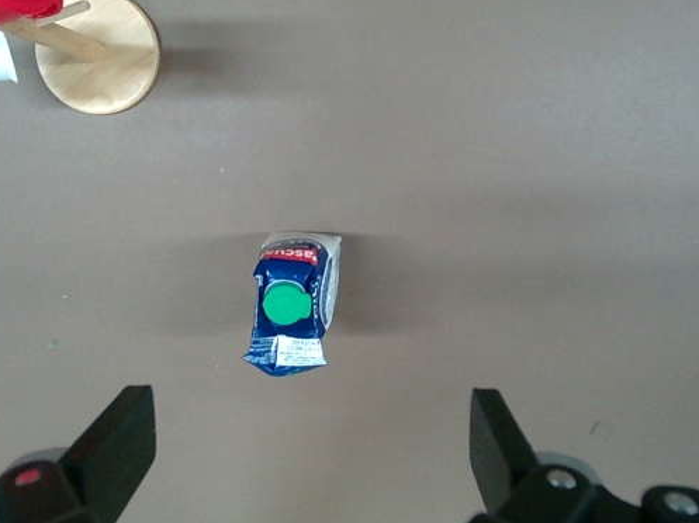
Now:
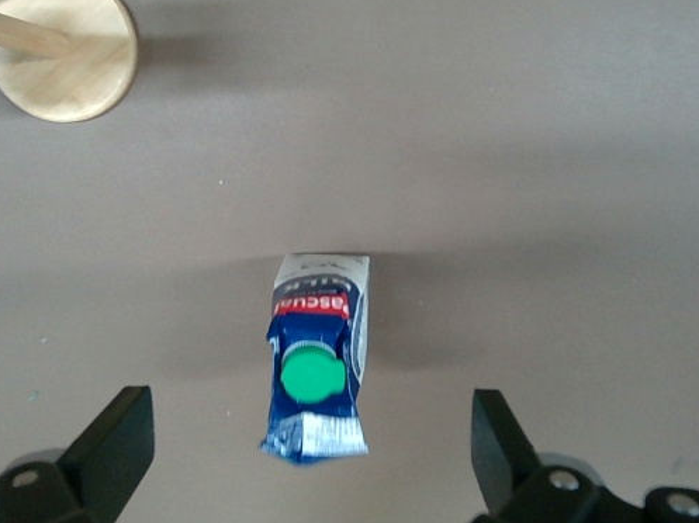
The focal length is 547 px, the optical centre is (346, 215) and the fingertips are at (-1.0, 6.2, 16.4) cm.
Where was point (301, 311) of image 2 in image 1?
[281, 257]
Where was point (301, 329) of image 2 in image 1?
[280, 271]
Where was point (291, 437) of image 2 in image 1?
[268, 352]
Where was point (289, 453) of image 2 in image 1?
[265, 364]
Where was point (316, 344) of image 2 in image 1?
[290, 281]
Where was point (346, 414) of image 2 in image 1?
[311, 336]
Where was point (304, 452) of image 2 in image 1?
[277, 364]
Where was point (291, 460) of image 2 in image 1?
[267, 370]
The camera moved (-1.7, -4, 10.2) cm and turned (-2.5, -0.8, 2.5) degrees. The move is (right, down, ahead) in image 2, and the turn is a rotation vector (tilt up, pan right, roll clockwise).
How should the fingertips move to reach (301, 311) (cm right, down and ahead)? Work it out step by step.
Match in image 1: (281, 257)
Lens distortion: small
Without the rotation = (281, 257) rotated by (2.5, 0.8, -2.5) degrees = (290, 236)
Disparity in y = 236 - 311 = -75 px
Pixels from centre = 236 - 215 = 21 px
Depth = (focal length × move down - pixels from centre × move ahead) / disparity = (547 × (-4) - 21 × 10.2) / (-75) = (-2188 - 214.2) / (-75) = -2402.2 / (-75) = 32.0 cm
Right of the camera = (x - centre x) × depth / focal length = (301 - 346) × 32.0 / 547 = -2.6 cm
Down from the camera = (y - centre y) × depth / focal length = (311 - 215) × 32.0 / 547 = 5.6 cm
Offset = (right, down, depth) - fingertips = (-2.6, 5.6, 32.0) - (-1.0, 6.2, 16.4) = (-1.6, -0.6, 15.6) cm
Between the fingers? no
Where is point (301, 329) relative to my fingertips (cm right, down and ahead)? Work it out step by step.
Match in image 1: (280, 271)
Lens distortion: small
Without the rotation = (280, 271) rotated by (2.5, 0.8, -2.5) degrees = (290, 250)
Disparity in y = 250 - 329 = -79 px
Pixels from centre = 250 - 215 = 35 px
Depth = (focal length × move down - pixels from centre × move ahead) / disparity = (547 × (-4) - 35 × 10.2) / (-79) = (-2188 - 357) / (-79) = -2545 / (-79) = 32.2 cm
Right of the camera = (x - centre x) × depth / focal length = (301 - 346) × 32.2 / 547 = -2.6 cm
Down from the camera = (y - centre y) × depth / focal length = (329 - 215) × 32.2 / 547 = 6.7 cm
Offset = (right, down, depth) - fingertips = (-2.6, 6.7, 32.2) - (-1.0, 6.2, 16.4) = (-1.6, 0.5, 15.8) cm
Between the fingers? no
